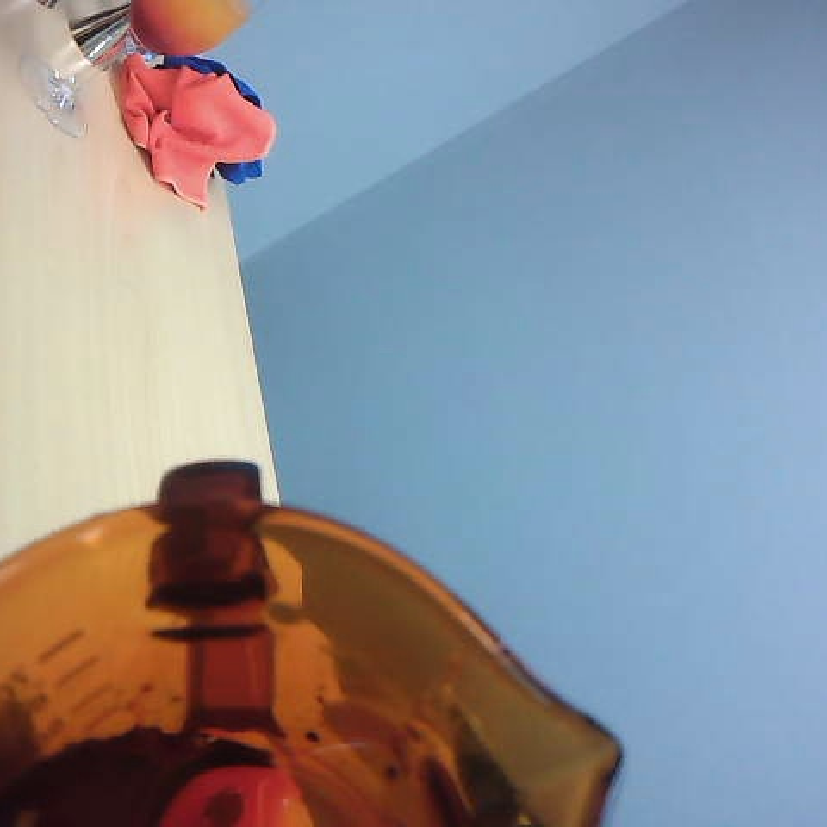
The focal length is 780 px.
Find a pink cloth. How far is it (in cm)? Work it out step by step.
Position in the image: (190, 119)
Opposite edges: (150, 157), (223, 76)
Apparent size = sqrt((223 - 150)**2 + (157 - 76)**2) = 109 px
Actual size ~ 10.9 cm
Depth = focal length * actual size / apparent size = 780 * 10.9 / 109 = 78.0 cm
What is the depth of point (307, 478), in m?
2.08
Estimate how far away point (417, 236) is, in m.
2.24
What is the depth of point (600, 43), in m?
2.18
